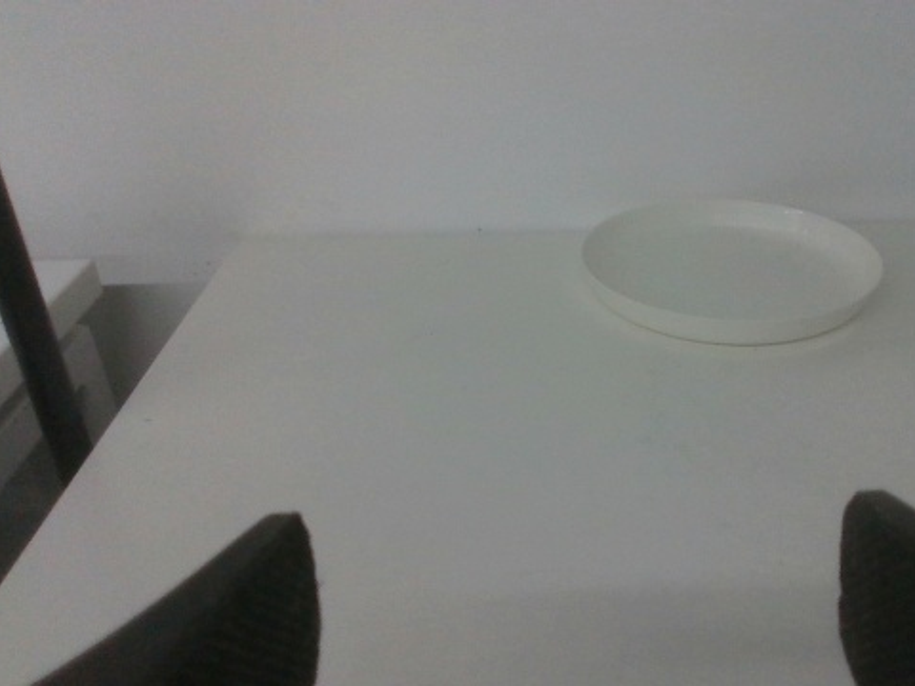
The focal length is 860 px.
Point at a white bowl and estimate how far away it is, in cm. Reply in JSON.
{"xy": [732, 271], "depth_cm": 56.0}
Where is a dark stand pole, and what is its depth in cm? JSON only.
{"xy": [6, 248], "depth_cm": 39.8}
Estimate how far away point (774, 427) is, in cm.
41.7
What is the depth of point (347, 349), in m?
0.495
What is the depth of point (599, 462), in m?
0.396
